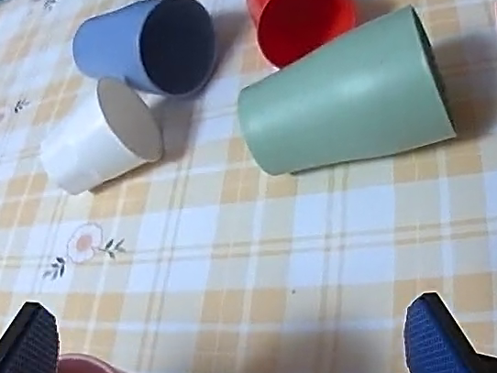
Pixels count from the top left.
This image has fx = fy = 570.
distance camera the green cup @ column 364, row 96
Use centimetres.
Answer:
About 25.9 cm.
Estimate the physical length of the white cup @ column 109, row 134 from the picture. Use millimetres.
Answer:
About 81 mm.
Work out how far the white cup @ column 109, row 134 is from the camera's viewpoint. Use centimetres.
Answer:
About 33.9 cm.
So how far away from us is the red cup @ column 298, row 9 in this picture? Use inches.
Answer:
About 13.4 in.
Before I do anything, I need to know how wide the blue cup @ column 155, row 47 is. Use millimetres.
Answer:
About 59 mm.
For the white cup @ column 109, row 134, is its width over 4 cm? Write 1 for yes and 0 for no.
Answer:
1
